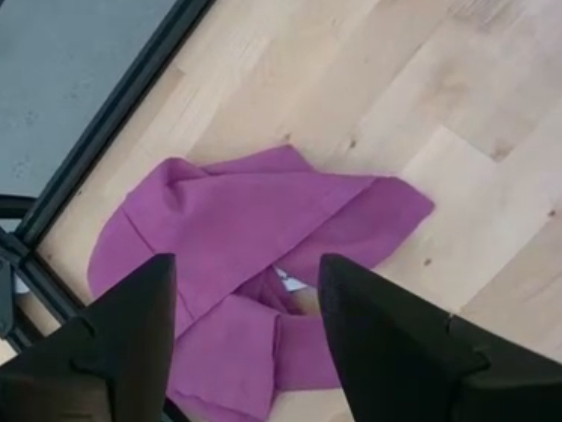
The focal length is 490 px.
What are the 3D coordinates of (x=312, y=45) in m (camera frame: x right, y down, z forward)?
(0.024, -0.131, 0.389)

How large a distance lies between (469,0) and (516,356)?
1.178 feet

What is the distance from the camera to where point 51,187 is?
0.419 m

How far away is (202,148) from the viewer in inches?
16.04

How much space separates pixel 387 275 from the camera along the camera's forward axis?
377mm

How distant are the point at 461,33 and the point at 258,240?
0.684 feet

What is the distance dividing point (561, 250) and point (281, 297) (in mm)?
191

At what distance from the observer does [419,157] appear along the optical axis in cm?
37.3

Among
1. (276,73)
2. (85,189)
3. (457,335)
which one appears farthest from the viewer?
(85,189)

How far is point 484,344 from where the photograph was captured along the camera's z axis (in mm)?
71

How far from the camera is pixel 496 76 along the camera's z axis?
1.192 ft

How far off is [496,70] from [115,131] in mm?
304

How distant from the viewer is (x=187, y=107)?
0.411 m

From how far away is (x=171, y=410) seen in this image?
1.301 ft

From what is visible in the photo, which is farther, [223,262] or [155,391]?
[223,262]

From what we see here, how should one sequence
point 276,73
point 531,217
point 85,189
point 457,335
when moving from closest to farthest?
point 457,335
point 531,217
point 276,73
point 85,189

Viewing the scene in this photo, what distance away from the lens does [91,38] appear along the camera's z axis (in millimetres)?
1365

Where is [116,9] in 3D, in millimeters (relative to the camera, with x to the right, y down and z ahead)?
(-478, -588, 1349)

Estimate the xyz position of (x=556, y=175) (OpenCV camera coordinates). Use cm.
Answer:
(18.2, -2.4, 35.5)

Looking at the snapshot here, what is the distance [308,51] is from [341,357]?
0.331 m

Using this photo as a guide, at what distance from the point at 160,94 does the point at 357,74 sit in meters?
0.167

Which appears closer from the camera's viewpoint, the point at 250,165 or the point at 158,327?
the point at 158,327
